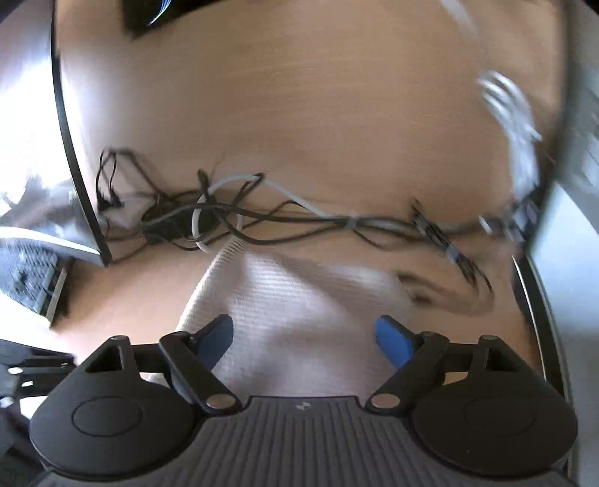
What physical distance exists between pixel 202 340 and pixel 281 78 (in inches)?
11.06

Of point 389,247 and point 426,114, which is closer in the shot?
point 426,114

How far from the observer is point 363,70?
23.7 centimetres

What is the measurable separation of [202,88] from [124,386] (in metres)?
0.352

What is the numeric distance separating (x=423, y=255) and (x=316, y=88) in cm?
21.4

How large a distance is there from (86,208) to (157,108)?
0.239 metres

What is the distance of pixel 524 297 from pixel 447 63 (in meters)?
0.246

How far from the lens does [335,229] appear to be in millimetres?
331

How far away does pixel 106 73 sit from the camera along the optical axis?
0.988 ft

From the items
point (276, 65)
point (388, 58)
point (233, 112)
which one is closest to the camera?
point (388, 58)

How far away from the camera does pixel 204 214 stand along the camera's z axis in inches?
13.81

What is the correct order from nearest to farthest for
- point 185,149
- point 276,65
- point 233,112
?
1. point 276,65
2. point 233,112
3. point 185,149

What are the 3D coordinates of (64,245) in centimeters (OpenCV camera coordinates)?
(-24.7, -1.0, 21.9)

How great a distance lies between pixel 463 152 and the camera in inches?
10.15

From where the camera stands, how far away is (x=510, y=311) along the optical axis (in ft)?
0.707

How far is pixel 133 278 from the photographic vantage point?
0.325m

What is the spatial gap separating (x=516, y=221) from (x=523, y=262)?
0.052 m

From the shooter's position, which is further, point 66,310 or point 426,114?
point 66,310

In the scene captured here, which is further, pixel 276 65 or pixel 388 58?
pixel 276 65

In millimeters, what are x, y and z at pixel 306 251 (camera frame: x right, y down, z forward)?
(6, -4, 320)

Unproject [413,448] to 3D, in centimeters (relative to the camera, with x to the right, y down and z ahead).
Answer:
(2.1, 3.6, 4.0)

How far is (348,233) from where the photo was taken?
330 millimetres

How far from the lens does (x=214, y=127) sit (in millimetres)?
330
